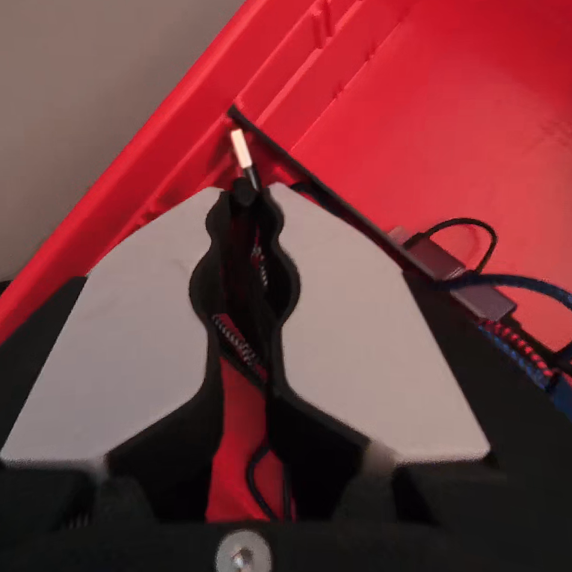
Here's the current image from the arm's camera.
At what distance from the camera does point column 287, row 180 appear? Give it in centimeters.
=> about 20.5 centimeters
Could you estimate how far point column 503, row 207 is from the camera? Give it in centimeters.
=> about 22.1 centimeters
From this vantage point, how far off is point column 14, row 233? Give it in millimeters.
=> about 254 millimeters
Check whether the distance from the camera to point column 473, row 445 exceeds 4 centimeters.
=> yep
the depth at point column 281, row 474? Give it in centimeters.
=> about 24.0 centimeters
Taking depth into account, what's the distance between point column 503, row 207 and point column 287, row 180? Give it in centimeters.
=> about 9.7 centimeters
